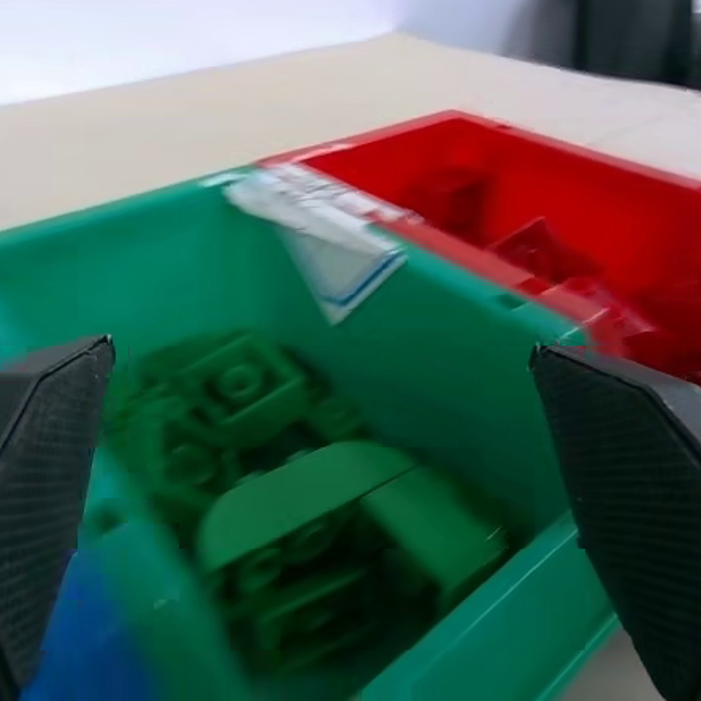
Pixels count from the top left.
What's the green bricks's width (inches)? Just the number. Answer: 2
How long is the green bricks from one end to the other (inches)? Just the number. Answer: 3
